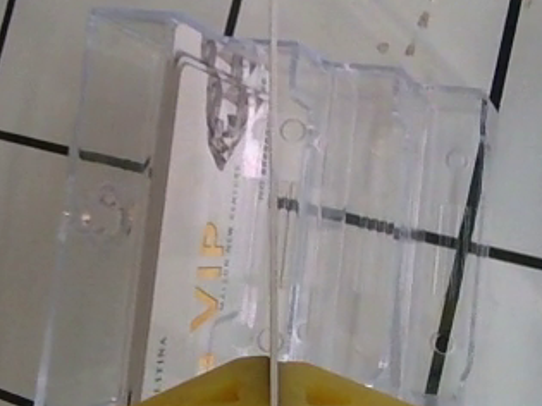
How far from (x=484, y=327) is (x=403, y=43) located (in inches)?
3.97

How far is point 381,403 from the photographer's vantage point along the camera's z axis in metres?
0.08

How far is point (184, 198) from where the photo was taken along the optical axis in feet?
0.52

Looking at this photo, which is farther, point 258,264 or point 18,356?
point 18,356

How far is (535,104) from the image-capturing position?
0.23 meters

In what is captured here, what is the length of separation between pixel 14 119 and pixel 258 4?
11.2cm

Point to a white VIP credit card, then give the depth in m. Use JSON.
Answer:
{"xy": [188, 233], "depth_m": 0.158}

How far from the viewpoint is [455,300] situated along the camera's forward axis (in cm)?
23.1

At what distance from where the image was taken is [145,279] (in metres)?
0.15

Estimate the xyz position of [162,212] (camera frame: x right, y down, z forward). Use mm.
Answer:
(-24, 2, 153)

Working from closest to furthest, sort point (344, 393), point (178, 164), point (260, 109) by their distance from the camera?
point (344, 393), point (178, 164), point (260, 109)

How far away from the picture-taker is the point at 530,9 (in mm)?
230

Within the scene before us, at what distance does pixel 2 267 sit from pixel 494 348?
18.9 centimetres

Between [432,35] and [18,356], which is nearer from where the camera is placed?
[432,35]

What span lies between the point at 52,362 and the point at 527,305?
0.17 m

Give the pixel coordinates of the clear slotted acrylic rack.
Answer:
[104, 241]

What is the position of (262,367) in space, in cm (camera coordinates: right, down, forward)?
(-0.1, 2.1, 9.1)

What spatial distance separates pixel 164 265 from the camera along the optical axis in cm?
15.3

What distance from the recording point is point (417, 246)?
0.771 ft
